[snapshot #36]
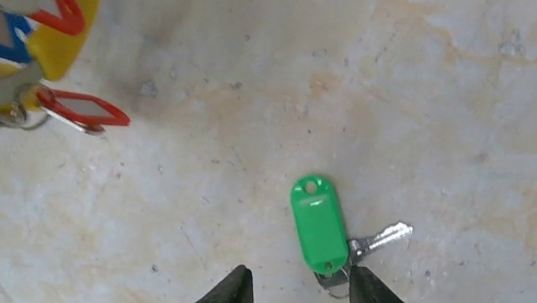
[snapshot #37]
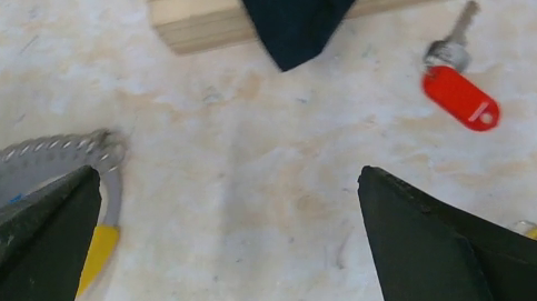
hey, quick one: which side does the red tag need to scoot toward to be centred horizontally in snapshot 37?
left

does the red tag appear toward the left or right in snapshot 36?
left

